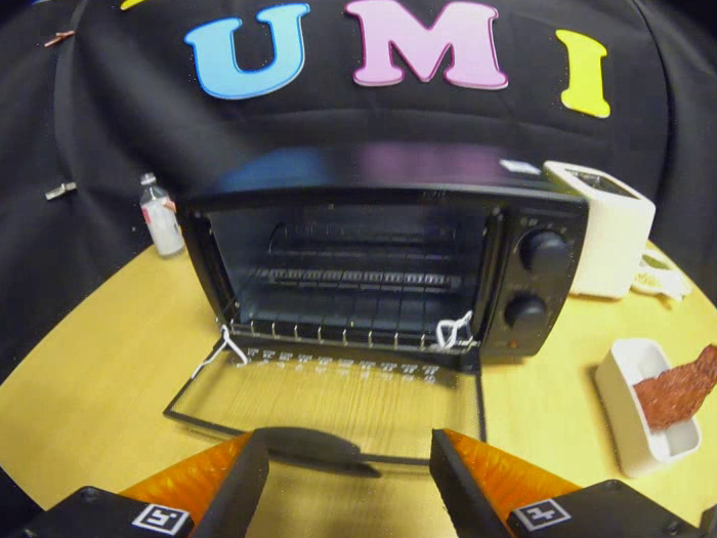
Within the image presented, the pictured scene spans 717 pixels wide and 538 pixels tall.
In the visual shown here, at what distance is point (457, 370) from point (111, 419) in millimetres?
366

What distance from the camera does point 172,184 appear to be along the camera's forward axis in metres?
0.788

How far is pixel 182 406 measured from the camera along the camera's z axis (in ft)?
0.858

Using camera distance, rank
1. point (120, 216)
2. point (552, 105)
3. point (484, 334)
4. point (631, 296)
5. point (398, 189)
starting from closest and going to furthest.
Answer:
point (398, 189)
point (484, 334)
point (631, 296)
point (552, 105)
point (120, 216)

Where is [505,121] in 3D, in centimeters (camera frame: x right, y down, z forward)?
(34.7, -41.0, 67.2)

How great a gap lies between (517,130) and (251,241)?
693 mm

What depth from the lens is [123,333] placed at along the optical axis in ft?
1.263

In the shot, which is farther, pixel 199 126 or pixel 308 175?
pixel 199 126

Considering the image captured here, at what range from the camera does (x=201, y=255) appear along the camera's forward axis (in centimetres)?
28.4

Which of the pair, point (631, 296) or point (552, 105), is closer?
point (631, 296)

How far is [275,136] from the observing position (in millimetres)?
746

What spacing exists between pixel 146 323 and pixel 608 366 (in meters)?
0.557

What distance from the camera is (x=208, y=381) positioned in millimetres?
294

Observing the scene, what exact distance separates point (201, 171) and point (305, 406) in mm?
767

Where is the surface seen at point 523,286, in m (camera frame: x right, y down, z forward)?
(0.130, 0.013, 0.242)

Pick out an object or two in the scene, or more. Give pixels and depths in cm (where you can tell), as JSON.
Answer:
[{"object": "black toaster oven", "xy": [386, 259]}, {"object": "white toaster", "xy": [605, 229], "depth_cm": 32.4}, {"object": "small bottle", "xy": [161, 216], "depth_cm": 52.6}, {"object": "small white dish", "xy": [637, 413]}, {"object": "wooden table", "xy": [89, 403], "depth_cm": 27.0}]

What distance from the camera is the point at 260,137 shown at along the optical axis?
29.44 inches

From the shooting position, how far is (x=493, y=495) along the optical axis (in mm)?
77
